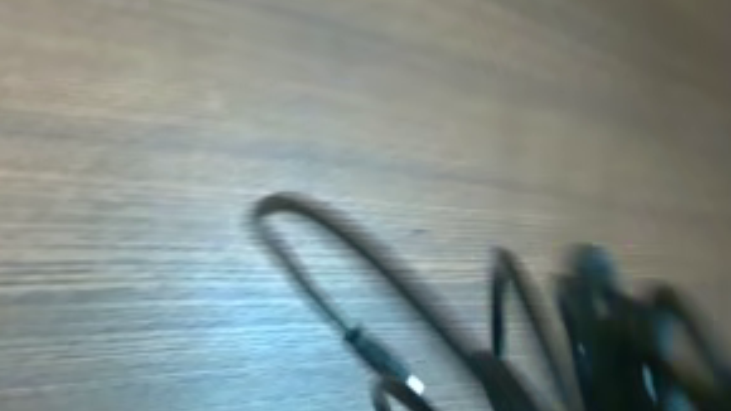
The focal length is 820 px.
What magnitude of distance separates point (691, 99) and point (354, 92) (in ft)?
1.142

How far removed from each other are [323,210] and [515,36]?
0.578 ft

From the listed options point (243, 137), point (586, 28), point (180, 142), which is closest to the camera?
point (180, 142)

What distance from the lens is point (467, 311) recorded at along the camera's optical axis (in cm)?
42.3

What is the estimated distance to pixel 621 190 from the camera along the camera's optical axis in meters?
0.540

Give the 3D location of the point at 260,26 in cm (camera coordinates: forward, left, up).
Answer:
(33.7, 4.4, 7.4)

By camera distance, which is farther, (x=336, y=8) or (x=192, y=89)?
(x=336, y=8)

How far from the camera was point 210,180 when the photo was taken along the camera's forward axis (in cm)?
31.6

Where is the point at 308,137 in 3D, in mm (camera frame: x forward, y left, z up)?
(352, 25, 29)

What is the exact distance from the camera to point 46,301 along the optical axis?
10.52 inches

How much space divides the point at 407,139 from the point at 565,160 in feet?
0.459

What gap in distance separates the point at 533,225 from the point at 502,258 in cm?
3.4

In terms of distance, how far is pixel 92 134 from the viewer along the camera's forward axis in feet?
0.923

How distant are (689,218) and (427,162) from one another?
287 mm

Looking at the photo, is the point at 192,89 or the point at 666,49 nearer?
the point at 192,89

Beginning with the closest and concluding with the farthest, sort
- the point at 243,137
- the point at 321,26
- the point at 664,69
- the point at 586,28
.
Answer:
1. the point at 243,137
2. the point at 321,26
3. the point at 586,28
4. the point at 664,69

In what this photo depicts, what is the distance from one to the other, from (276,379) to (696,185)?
0.409m

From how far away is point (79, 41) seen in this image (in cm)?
28.0

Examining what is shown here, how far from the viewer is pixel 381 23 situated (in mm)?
388

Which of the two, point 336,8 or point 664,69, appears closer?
point 336,8

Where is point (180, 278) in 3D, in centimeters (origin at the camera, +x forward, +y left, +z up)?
(30.4, 7.0, -2.8)

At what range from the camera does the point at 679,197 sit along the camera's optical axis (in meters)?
0.598

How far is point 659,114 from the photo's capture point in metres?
0.582
